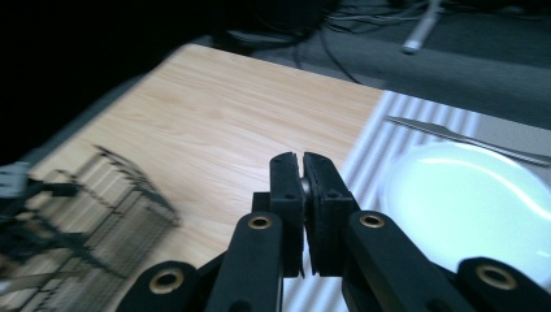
Depth difference? point (98, 143) vs. point (183, 207). Report lengths in mm. No need to be exact. 109 mm
Tell me which of the plate near (468, 200) and point (339, 222) sits nearer to the lens. point (339, 222)
Which is the closer of the two, point (182, 104) or point (516, 31)? point (182, 104)
camera to point (473, 53) distance pls
Report lengths in mm. No need to be exact. 1496 mm
How far into the scene is point (215, 250), counting from the camera? Report lengths in mm. No need to be exact. 375 mm
Tell me how far it is between point (182, 104) and the plate near (468, 200). Report lengths in mm. No need to be exact. 507 mm
